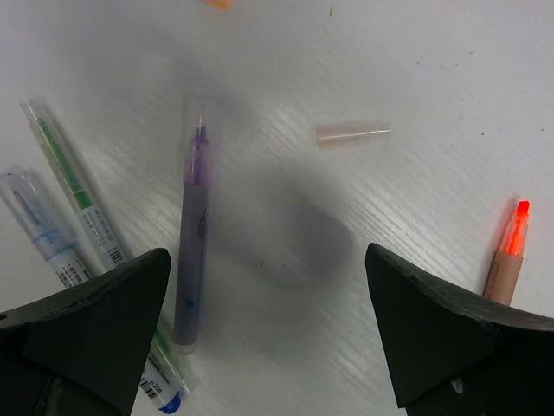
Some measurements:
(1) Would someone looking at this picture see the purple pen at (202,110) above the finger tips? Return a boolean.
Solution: True.
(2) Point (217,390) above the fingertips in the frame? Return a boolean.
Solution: False.
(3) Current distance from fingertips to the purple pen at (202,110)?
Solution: Distance is 71 mm.
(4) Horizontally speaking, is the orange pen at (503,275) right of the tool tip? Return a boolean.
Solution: true
